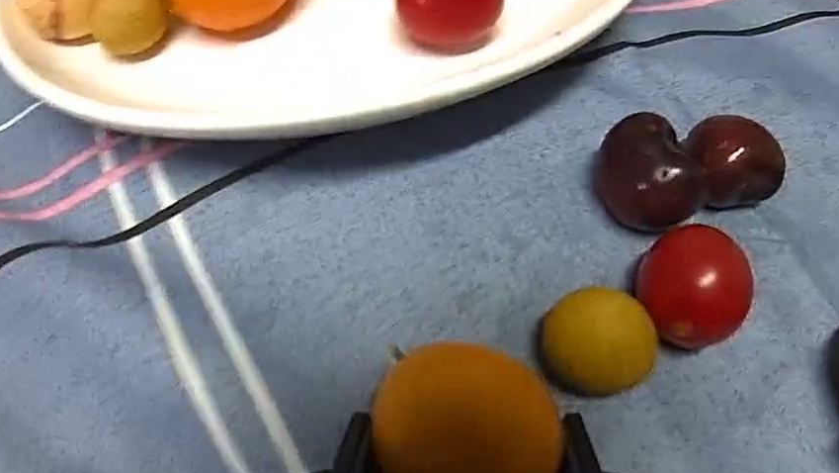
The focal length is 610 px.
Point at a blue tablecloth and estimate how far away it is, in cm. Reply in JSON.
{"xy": [68, 389], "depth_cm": 13.0}
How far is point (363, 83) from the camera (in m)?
0.17
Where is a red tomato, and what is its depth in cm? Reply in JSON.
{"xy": [695, 287], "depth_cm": 13.7}
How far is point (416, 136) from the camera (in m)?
0.17
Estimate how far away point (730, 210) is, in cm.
17.4
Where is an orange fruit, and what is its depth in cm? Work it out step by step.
Location: (466, 436)
Opposite edges: (372, 440), (561, 440)
Size in the image = 561 - 372 = 189 px
Real size: about 3.4 cm
Depth = focal length * real size / size in the image = 610 * 3.4 / 189 = 11.0 cm
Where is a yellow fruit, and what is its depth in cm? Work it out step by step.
Location: (597, 338)
Opposite edges: (541, 359), (654, 324)
Size in the image = sqrt((654 - 541)^2 + (359 - 324)^2) = 118 px
Real size: about 2.8 cm
Depth = focal length * real size / size in the image = 610 * 2.8 / 118 = 14.5 cm
